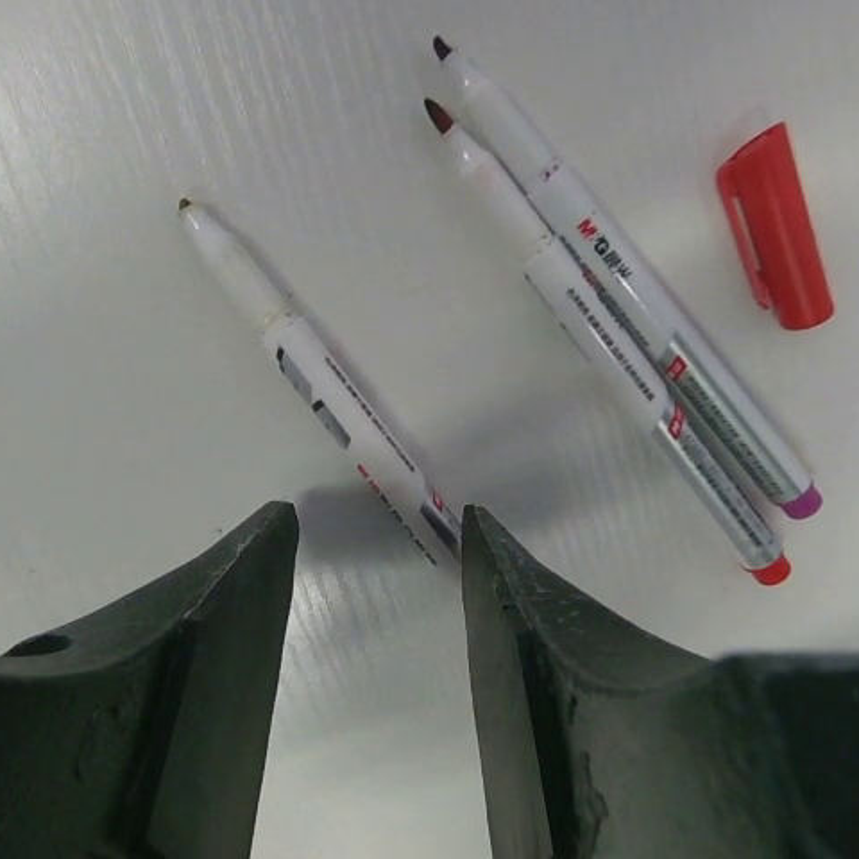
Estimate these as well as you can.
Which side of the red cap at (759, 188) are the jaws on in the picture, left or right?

left

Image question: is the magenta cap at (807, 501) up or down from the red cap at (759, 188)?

down

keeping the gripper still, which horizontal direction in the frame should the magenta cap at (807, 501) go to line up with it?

left

